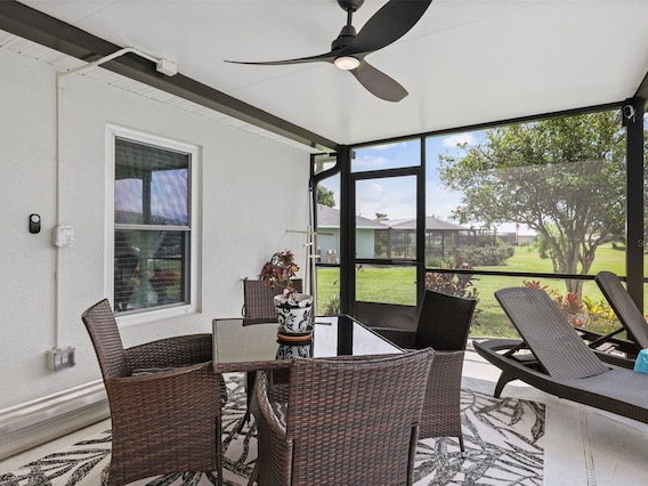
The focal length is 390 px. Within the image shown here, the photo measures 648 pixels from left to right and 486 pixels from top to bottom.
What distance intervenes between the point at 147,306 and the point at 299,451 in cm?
253

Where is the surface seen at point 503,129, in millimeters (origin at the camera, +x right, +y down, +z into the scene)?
(2093, -1324, 4589)

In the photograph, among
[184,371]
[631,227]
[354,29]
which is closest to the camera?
[184,371]

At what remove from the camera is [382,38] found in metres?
2.00

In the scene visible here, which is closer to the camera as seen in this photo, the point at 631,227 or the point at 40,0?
the point at 40,0

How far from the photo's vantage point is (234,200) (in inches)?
166

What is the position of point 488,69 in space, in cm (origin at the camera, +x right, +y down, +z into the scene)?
(129, -136, 307)

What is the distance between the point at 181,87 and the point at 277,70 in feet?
2.70

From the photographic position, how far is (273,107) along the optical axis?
3991 millimetres

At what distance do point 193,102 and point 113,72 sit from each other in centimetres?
75

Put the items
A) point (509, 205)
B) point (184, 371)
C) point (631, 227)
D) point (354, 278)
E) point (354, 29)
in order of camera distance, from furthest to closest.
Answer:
1. point (354, 278)
2. point (509, 205)
3. point (631, 227)
4. point (354, 29)
5. point (184, 371)

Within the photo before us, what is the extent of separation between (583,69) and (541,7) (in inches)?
45.3

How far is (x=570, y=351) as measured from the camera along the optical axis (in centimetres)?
300

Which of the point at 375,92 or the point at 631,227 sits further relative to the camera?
the point at 631,227

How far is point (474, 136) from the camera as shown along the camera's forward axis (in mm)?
4742

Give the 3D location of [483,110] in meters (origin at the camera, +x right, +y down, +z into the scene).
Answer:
(1.64, -1.37, 4.05)

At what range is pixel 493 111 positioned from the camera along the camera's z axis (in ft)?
13.5

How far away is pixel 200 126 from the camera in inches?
151

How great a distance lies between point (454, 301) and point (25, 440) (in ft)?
9.43

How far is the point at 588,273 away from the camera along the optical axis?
13.5ft

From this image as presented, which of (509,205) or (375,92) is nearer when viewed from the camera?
(375,92)

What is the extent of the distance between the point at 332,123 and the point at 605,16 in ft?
8.70

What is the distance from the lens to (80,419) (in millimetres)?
2733
